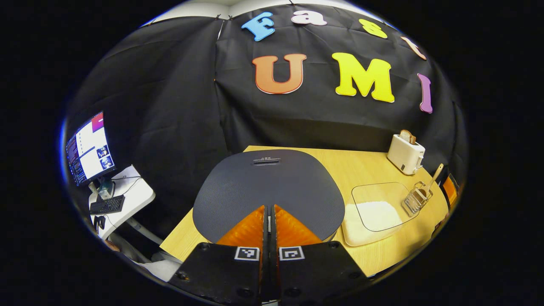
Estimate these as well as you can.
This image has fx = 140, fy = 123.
Which one's further back, the point at <349, 101> or the point at <253, 180>?
The point at <349, 101>.

Let me know the depth of the point at <215, 63>. (in cm)
Maybe 66.4 centimeters.

From the camera, how far is the point at <200, 71> in cm?
Looks like 61.1 centimeters.

what depth is the point at <321, 111> at
(in cm)
I'd say 61.7 centimeters.

Distance of the point at <264, 118> relative to the point at <215, 63> in cm?
roughly 58.1 centimeters

Which is farther out, the point at <264, 118> or the point at <236, 230>?
Looks like the point at <264, 118>.

